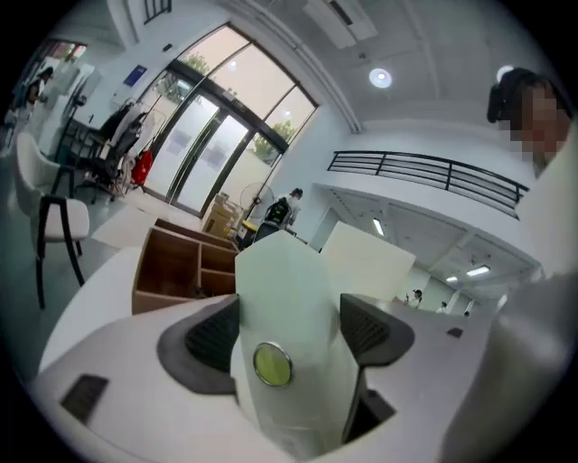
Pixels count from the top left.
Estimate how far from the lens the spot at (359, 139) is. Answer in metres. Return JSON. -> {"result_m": 3.52}
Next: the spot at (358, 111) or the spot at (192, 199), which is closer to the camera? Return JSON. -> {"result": "spot at (192, 199)"}
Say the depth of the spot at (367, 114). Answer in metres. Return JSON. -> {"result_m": 3.12}
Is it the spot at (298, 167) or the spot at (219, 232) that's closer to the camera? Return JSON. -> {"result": "spot at (219, 232)"}
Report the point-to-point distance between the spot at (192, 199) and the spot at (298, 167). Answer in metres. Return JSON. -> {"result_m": 2.73}
